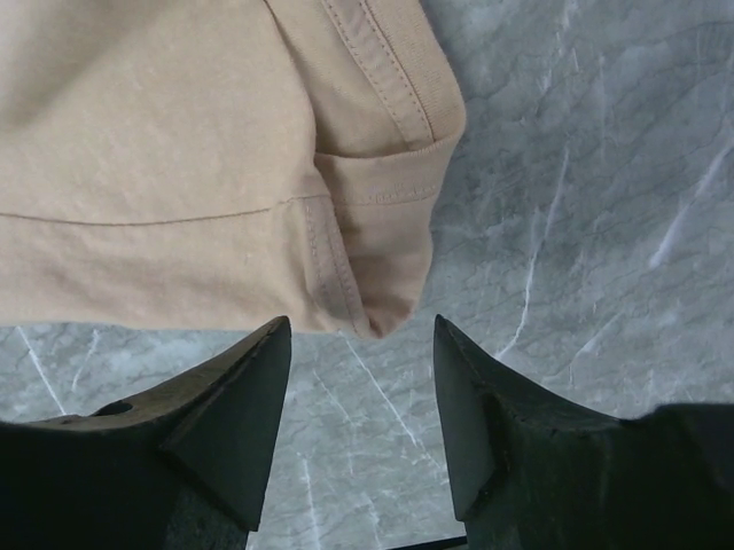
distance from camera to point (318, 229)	14.9 cm
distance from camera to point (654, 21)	13.2 cm
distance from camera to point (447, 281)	17.8 cm
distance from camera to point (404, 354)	19.7 cm
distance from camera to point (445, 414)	11.7 cm
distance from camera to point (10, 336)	21.1 cm
